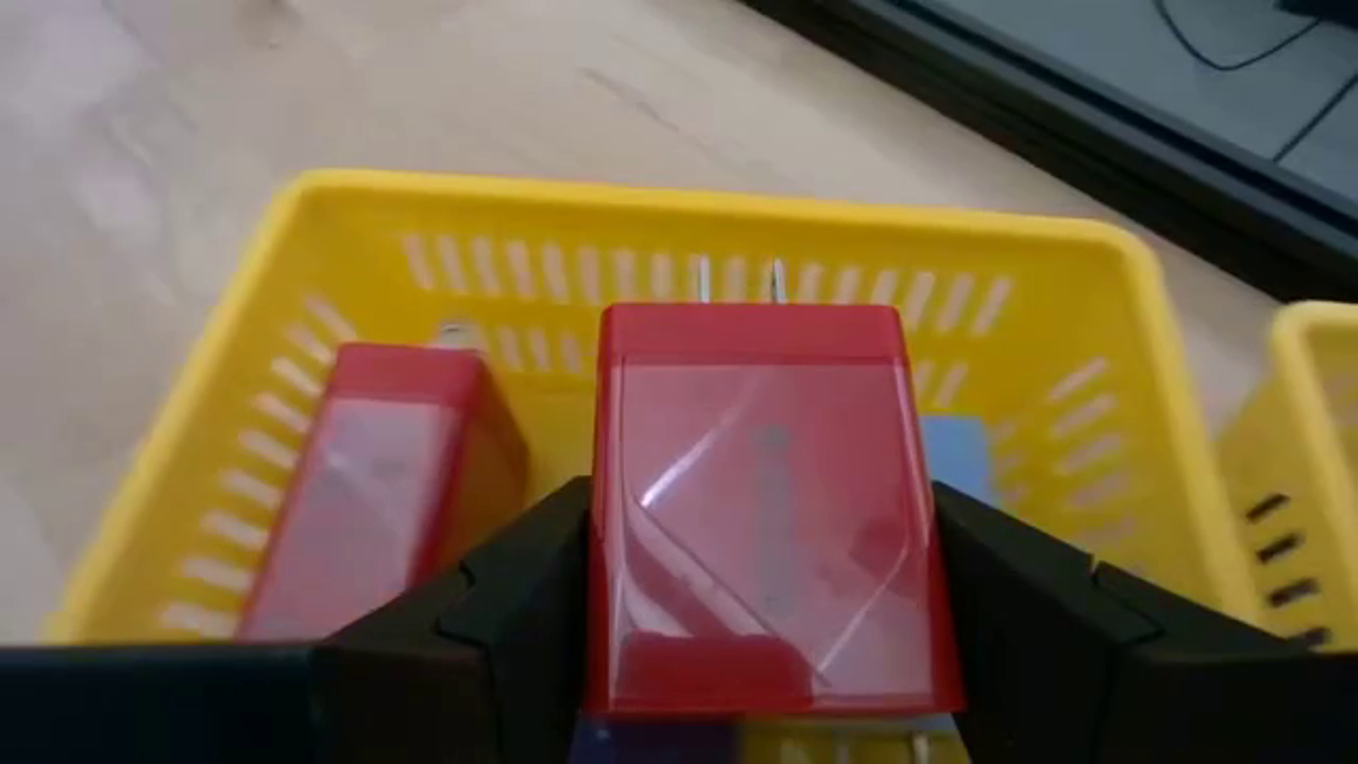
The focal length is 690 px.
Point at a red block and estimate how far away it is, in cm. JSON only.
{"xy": [764, 499], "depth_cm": 8.3}
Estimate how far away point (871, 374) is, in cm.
9.0
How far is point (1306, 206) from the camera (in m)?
0.18
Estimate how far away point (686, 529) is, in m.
0.08
